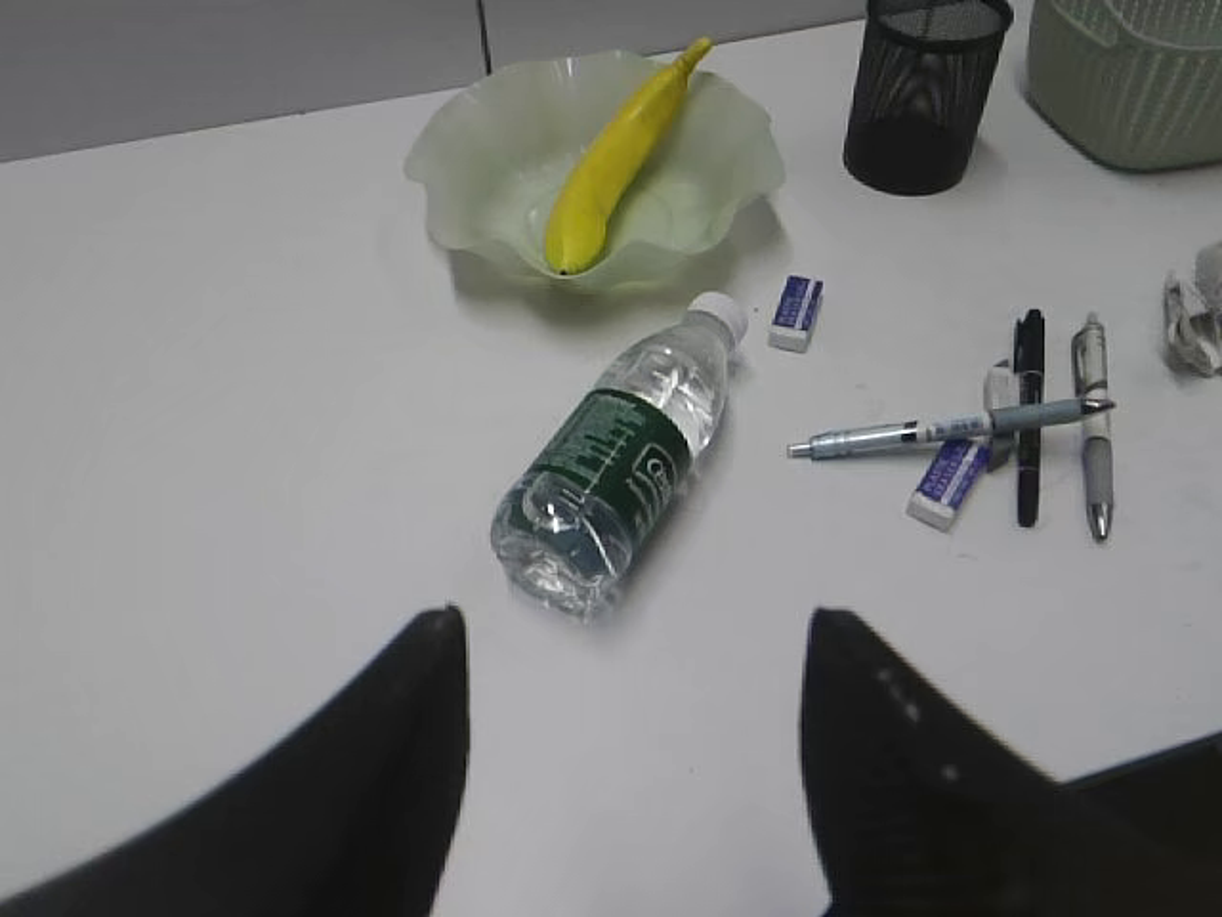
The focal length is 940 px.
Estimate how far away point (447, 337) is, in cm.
51.9
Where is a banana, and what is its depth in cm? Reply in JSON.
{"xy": [575, 237], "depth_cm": 51.3}
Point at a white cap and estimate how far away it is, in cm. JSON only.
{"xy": [715, 304], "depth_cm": 44.5}
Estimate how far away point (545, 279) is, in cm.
51.1
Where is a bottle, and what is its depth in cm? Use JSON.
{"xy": [575, 520], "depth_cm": 35.5}
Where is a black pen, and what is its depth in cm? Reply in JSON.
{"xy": [1028, 329], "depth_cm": 49.3}
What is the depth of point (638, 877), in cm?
33.3
